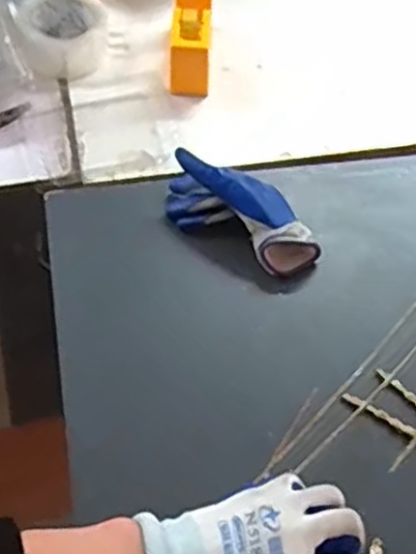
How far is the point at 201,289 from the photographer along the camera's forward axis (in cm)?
85.7

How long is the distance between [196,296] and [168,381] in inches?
3.93

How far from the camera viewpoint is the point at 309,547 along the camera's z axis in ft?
1.394

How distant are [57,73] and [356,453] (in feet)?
1.982

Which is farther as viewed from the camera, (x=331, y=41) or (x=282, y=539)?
(x=331, y=41)

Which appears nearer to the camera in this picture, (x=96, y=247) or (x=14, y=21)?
(x=96, y=247)

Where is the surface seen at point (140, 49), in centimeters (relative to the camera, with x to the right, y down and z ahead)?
(-8.8, -29.9, 104.7)

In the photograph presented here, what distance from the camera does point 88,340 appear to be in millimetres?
851

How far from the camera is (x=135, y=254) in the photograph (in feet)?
2.851

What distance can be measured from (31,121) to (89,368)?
32.6cm

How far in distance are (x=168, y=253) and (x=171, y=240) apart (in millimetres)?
16

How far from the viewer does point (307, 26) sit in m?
1.099

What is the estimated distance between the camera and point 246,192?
0.837 metres

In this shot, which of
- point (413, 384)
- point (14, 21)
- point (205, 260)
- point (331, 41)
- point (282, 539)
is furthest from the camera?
point (331, 41)

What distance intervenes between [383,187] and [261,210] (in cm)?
19.0

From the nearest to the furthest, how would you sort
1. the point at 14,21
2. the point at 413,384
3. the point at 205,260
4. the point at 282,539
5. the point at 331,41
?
the point at 282,539 → the point at 413,384 → the point at 205,260 → the point at 14,21 → the point at 331,41

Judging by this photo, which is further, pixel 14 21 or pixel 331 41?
pixel 331 41

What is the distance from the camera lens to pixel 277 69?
3.452 ft

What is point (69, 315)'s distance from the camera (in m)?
0.853

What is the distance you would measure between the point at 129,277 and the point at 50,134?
0.225 meters

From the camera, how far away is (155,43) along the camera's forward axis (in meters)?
1.045

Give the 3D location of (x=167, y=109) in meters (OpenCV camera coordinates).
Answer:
(-0.050, -0.209, 0.987)

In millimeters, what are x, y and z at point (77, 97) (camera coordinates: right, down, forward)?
(-163, -224, 993)
